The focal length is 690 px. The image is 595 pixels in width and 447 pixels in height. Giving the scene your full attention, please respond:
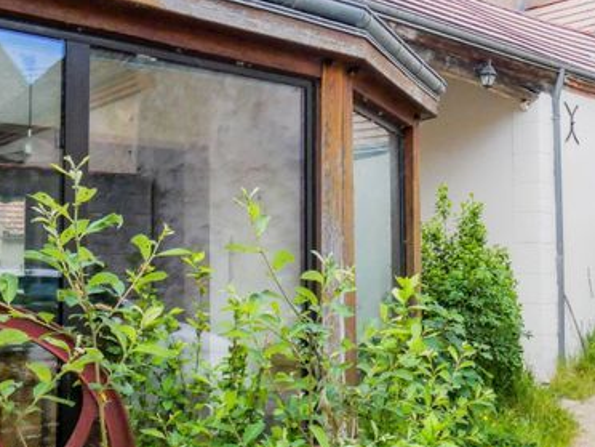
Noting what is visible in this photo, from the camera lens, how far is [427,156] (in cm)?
799

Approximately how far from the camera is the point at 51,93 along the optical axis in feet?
7.86

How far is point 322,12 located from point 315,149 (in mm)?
595

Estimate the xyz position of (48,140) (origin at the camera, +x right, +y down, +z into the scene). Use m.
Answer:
(-0.87, -0.29, 2.39)

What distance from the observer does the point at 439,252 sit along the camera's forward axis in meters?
6.13

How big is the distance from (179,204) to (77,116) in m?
0.60

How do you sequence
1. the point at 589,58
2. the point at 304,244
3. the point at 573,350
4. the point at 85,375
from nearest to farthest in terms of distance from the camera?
the point at 85,375 < the point at 304,244 < the point at 573,350 < the point at 589,58

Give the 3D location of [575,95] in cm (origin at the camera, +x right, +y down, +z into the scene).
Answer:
(304, -141, 769)

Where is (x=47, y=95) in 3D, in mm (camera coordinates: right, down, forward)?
(-870, -445, 2387)

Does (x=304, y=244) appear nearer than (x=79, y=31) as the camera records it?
No

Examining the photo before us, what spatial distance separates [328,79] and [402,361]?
1374 mm

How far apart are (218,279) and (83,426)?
3.24ft

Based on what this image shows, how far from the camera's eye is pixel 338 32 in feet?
9.92

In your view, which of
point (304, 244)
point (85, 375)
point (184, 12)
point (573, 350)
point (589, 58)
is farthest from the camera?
point (589, 58)

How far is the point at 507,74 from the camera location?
23.0ft

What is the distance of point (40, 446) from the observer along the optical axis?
2.32 m

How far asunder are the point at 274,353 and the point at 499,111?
5.78 meters

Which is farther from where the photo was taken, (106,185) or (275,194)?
(275,194)

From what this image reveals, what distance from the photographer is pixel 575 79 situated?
299 inches

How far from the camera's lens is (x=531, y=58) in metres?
6.84

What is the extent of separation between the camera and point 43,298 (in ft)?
7.68

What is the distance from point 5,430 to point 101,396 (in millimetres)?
578

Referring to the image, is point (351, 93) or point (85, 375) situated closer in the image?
point (85, 375)
